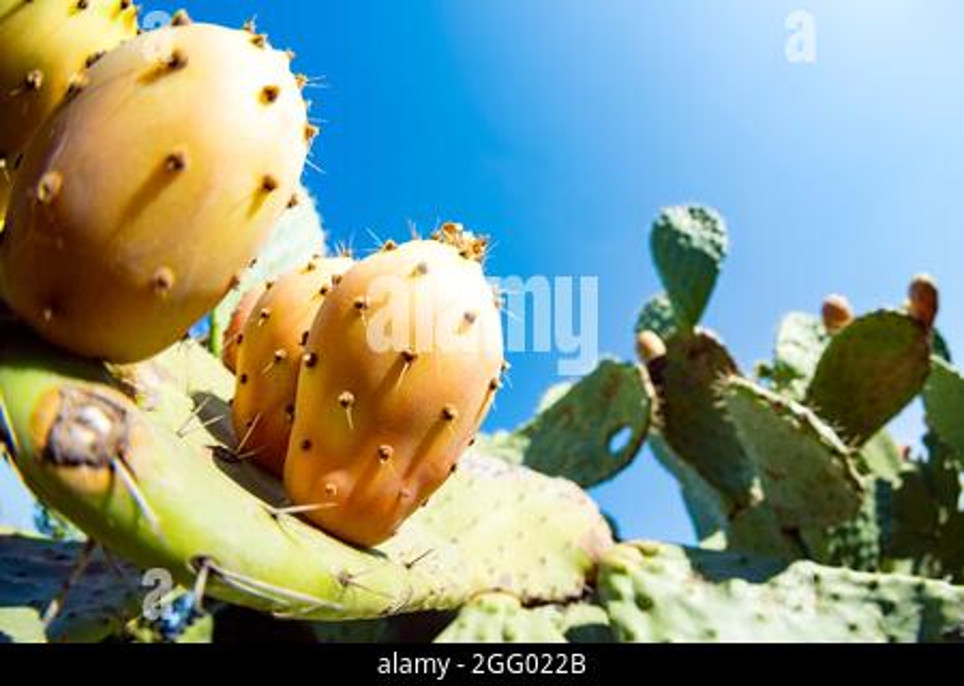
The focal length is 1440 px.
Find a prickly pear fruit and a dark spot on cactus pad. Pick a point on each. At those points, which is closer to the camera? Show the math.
Prickly pear fruit: at (393, 384), depth ~ 34.9 cm
Dark spot on cactus pad: at (86, 431), depth ~ 28.7 cm
Comparison: 28.7 < 34.9
Closer to the camera: dark spot on cactus pad
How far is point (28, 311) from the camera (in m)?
0.299
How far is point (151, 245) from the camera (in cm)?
30.2
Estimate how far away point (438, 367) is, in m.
0.351
